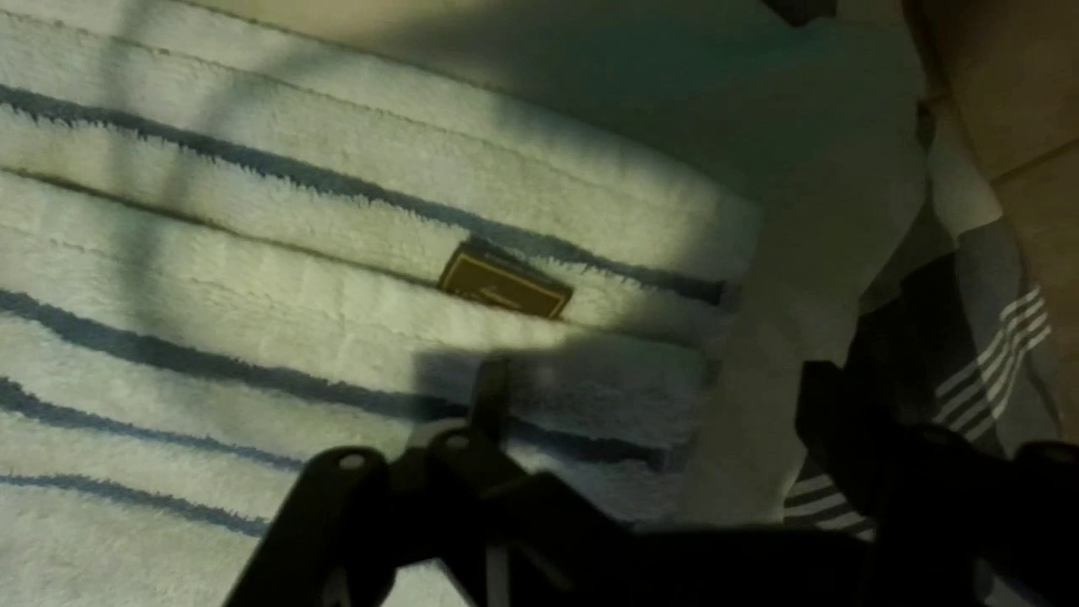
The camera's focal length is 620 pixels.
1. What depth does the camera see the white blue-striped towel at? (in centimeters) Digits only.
16.1
